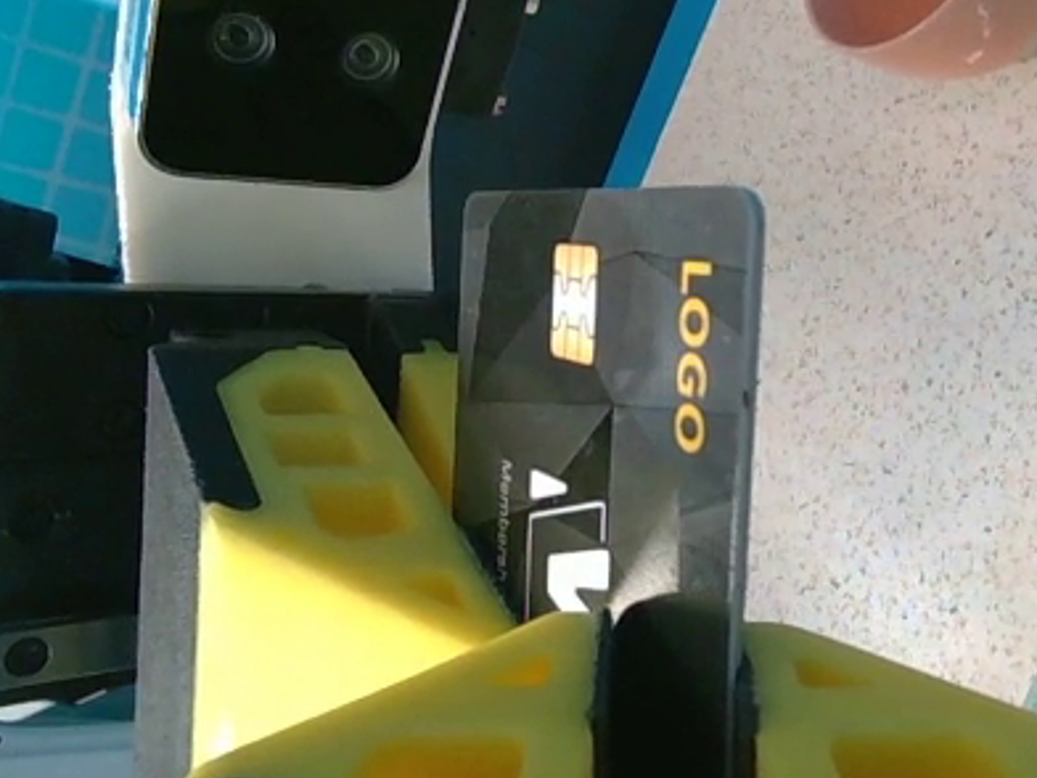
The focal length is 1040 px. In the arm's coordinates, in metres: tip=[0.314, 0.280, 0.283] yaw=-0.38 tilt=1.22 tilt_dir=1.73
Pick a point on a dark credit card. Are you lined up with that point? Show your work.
Dark credit card: pixel (612, 302)
Going straight down, the gripper lands: right of the picture
Offset right in the picture ≈ 0.010 m, ignoring height (the point only appears left of the landing spot because of the viewpoint)
Offset up in the picture ≈ 0.029 m
Picture right, in the arm's axes = (cos(yaw), sin(yaw)) = (cos(-0.38), sin(-0.38)) = (0.929, -0.371)
Picture up, in the arm's axes = (-sin(yaw), cos(yaw)) = (0.371, 0.929)
Move = offset right × picture right + offset up × picture up = 0.010 × (0.929, -0.371) + 0.029 × (0.371, 0.929) = (0.020, 0.023) m
New position = tip + move = (0.314, 0.280) + (0.020, 0.023) = (0.334, 0.303) m
Distance to move = √(0.020² + 0.023²) = 0.030 m
Lined up (within 0.02 m)? 0.030 ≥ 0.02, so no
